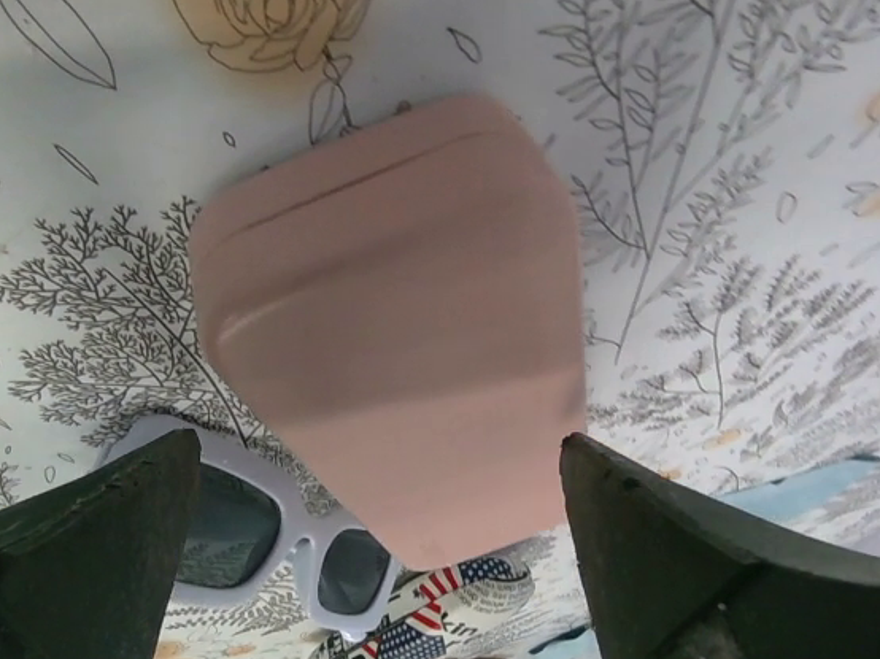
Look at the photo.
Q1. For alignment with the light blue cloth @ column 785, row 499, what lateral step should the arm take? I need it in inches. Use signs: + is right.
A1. 9.6

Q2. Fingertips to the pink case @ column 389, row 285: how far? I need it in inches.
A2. 2.3

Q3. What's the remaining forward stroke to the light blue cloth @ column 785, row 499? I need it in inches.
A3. 3.7

